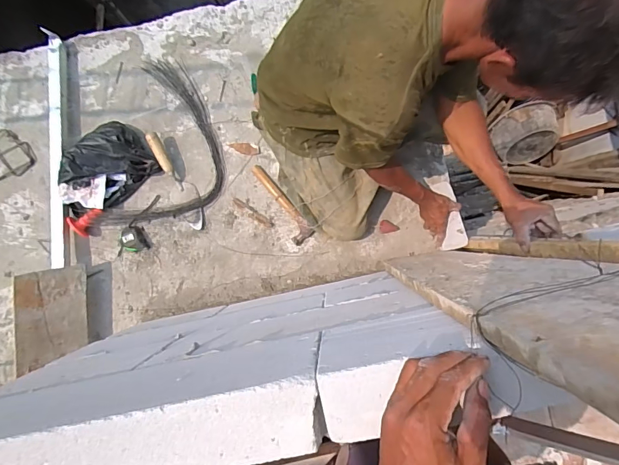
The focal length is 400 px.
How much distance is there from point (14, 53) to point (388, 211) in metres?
1.29

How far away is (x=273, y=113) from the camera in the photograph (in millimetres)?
942

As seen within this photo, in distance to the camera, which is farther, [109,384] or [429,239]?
[429,239]

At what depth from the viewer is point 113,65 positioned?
1273 millimetres

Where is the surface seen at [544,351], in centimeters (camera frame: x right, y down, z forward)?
(15.8, 8.0, 26.9)

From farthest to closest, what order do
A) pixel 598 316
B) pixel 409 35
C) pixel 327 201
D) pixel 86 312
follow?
pixel 86 312
pixel 327 201
pixel 409 35
pixel 598 316

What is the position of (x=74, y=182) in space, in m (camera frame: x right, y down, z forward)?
(-0.683, -0.145, 1.164)

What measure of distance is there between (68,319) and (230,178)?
24.10 inches

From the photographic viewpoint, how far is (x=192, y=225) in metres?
1.24

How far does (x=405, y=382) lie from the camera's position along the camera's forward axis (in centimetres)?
35.5

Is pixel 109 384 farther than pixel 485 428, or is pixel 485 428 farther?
pixel 109 384

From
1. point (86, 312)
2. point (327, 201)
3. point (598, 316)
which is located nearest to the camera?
point (598, 316)

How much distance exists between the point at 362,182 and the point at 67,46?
1020 mm

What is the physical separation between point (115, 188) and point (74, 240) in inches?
7.95

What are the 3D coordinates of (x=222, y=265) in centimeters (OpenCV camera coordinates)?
(-27.0, 10.3, 123.9)

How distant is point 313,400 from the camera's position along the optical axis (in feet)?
1.28

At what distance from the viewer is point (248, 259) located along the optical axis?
123.3 cm

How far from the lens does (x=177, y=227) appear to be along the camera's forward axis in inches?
48.98

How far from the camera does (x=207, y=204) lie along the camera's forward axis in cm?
124.2

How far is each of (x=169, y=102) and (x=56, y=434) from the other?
42.07 inches

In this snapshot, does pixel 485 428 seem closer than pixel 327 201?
Yes

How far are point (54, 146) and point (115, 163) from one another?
215mm

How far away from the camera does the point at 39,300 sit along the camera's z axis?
108.4 cm
